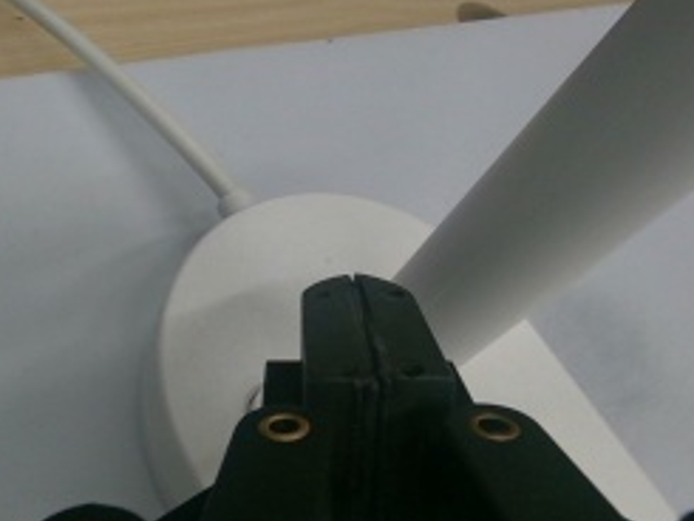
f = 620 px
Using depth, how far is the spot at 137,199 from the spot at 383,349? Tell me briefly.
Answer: Straight-line distance, the spot at 137,199 to the spot at 383,349: 4.6in.
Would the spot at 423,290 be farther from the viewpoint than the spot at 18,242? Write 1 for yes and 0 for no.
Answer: 0
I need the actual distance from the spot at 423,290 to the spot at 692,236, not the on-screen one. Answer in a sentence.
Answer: As the crow flies, the spot at 423,290 to the spot at 692,236 is 9.4in.
